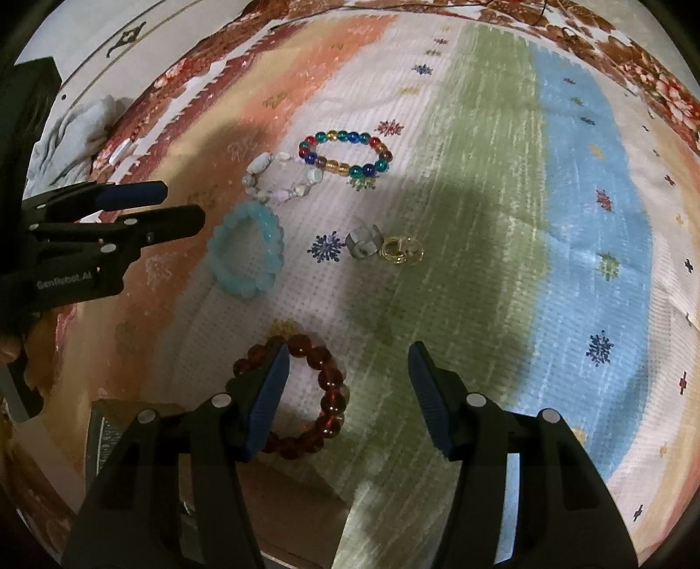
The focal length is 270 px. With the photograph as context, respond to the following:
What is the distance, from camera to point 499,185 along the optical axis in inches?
6.18

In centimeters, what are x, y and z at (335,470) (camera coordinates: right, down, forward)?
(-0.8, 10.3, 12.2)

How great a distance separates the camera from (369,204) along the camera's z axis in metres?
0.169

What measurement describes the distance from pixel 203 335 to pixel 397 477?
0.147m

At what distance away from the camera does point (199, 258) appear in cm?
17.8

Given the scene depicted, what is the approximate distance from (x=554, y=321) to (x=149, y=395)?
27.8 cm

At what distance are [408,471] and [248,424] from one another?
98mm

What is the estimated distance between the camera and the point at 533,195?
0.491 ft

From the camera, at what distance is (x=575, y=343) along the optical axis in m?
0.115

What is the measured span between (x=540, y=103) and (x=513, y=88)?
3.4 cm

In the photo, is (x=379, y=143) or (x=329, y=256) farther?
(x=379, y=143)

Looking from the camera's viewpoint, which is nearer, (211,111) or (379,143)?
(379,143)

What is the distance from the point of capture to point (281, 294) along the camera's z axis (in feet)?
0.521

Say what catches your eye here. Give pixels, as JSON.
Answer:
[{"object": "crumpled grey cloth", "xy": [75, 131]}]

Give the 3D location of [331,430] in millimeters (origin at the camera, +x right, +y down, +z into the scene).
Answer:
(-10, 77, 126)

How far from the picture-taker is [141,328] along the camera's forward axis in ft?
0.539

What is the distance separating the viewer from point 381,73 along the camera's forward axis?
0.722 ft

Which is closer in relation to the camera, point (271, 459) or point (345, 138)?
point (271, 459)
